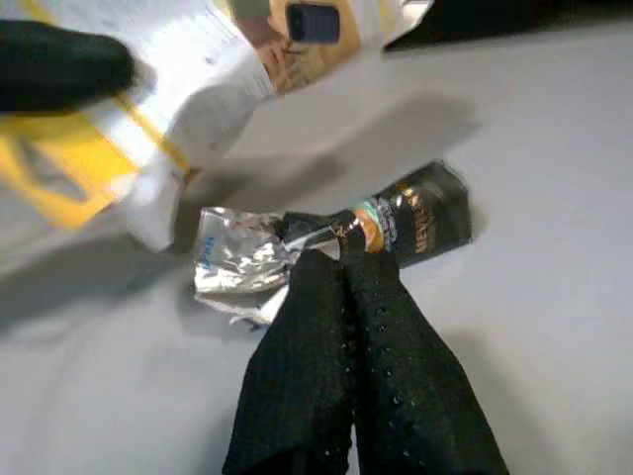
Prompt: What's the depth to the spot at (296, 47) (centimeters)?
Response: Maybe 17.6 centimeters.

Prompt: Give the depth of the spot at (510, 221) relative to the camera. I need it in centimeters.
Response: About 20.7 centimeters.

Prompt: Find out if the spot at (293, 217) is farther than 10 centimeters from the camera
Return a boolean.
Response: true

Prompt: the depth at the spot at (207, 246) (centimeters)?
Response: The spot at (207, 246) sits about 16.3 centimeters away.

Prompt: Calculate the distance from the spot at (293, 217) to the spot at (296, 47). I need it in centimeters.
Response: The distance is about 7.4 centimeters.

Prompt: How far is it from the spot at (167, 105) over to the spot at (414, 353) (centimeters)?
Response: Just about 15.5 centimeters.

Prompt: Say the depth of the spot at (167, 105). I need it in centimeters.
Response: Approximately 17.3 centimeters.

Prompt: how about the spot at (414, 353), is it farther than 10 centimeters from the camera
Return a boolean.
Response: false

